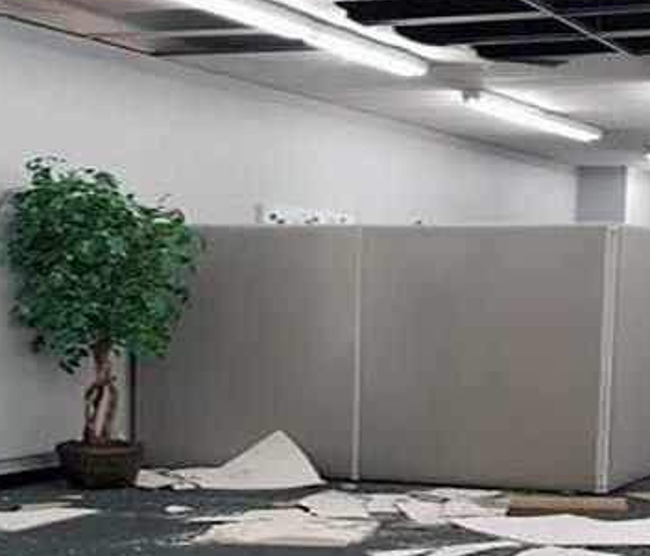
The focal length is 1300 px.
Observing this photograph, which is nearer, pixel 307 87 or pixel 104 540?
pixel 104 540

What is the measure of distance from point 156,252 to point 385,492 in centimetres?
177

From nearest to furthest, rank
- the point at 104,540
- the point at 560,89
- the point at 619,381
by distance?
1. the point at 104,540
2. the point at 619,381
3. the point at 560,89

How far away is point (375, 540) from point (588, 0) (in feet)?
9.18

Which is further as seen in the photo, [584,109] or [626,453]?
[584,109]

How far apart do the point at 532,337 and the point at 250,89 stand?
3.12 m

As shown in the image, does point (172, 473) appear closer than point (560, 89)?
Yes

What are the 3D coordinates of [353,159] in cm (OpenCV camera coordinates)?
(23, -93, 1038)

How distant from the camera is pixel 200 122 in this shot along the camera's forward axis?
8627mm

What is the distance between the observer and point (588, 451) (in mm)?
6798

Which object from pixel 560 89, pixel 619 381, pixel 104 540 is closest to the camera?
pixel 104 540

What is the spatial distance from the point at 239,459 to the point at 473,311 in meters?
1.62

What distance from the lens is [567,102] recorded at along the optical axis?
965 centimetres

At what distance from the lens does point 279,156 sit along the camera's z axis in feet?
31.0

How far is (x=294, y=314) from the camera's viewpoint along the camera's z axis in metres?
7.55

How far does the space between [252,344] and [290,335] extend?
25cm

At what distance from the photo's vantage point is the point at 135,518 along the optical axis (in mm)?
6209

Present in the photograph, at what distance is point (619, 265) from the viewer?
269 inches

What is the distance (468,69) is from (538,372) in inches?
93.5

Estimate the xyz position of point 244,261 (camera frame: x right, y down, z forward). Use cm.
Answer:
(-46, -9, 770)

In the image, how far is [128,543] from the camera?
219 inches

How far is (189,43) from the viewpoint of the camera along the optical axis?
770cm

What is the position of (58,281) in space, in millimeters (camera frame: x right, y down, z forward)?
(-1352, 25, 6814)
